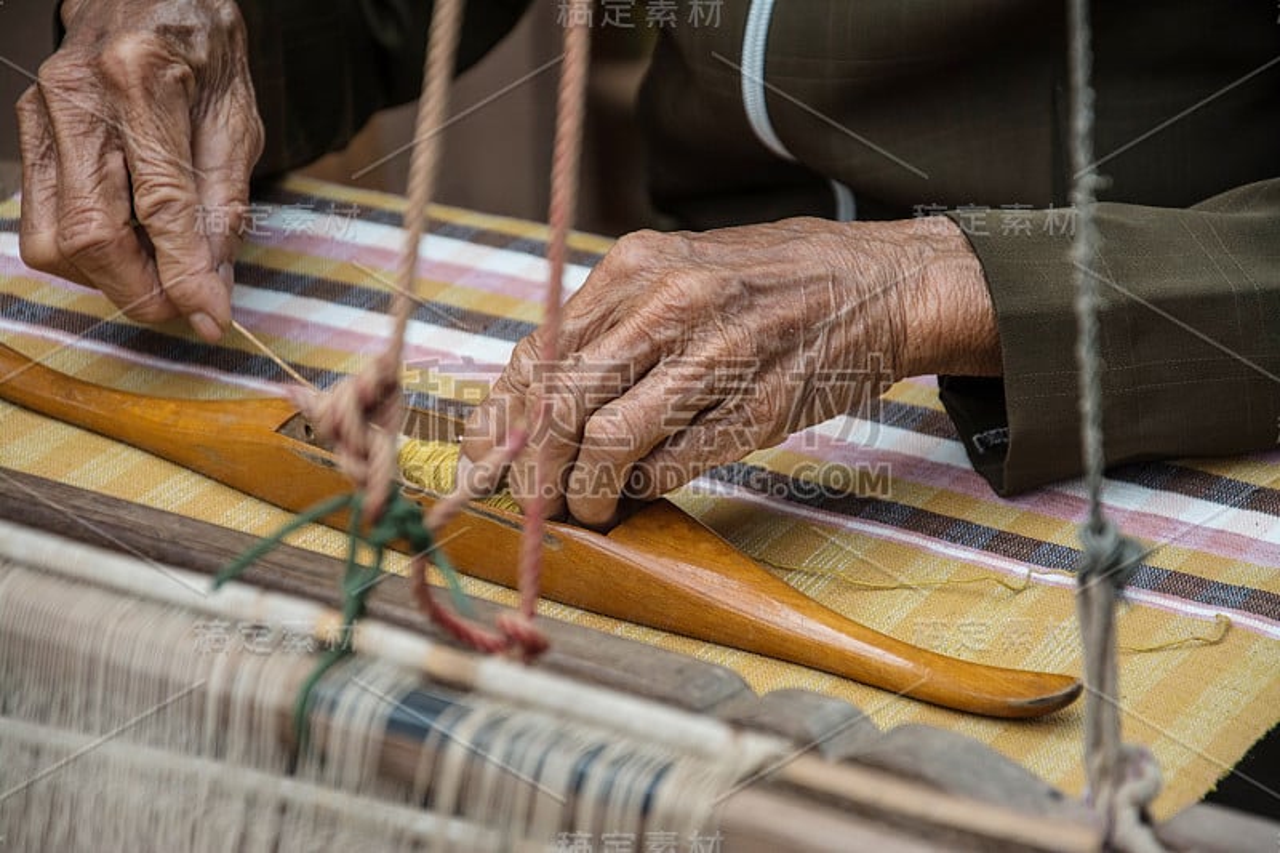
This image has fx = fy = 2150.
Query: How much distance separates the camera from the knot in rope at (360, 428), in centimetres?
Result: I'd say 67.1 centimetres.
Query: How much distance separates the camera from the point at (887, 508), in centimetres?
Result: I'd say 98.3 centimetres.
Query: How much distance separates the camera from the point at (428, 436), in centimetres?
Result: I'd say 99.5 centimetres.
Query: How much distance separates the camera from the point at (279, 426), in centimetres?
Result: I'd say 97.9 centimetres.
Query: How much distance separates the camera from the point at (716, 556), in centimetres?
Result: I'd say 91.0 centimetres.
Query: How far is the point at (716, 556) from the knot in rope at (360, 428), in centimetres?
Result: It's about 27.2 centimetres.
